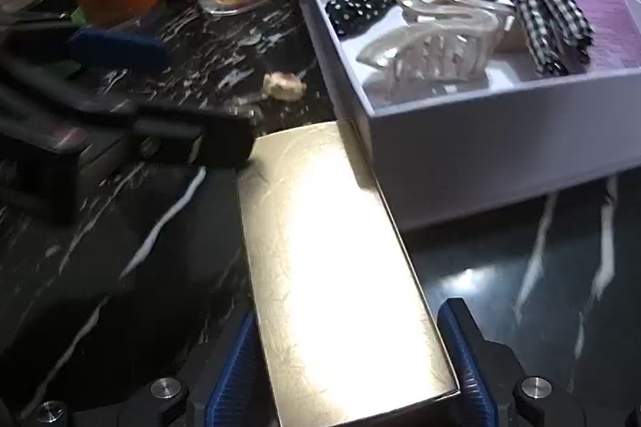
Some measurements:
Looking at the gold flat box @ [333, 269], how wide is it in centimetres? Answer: 4.2 cm
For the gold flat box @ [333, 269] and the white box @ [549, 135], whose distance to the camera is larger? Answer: The white box
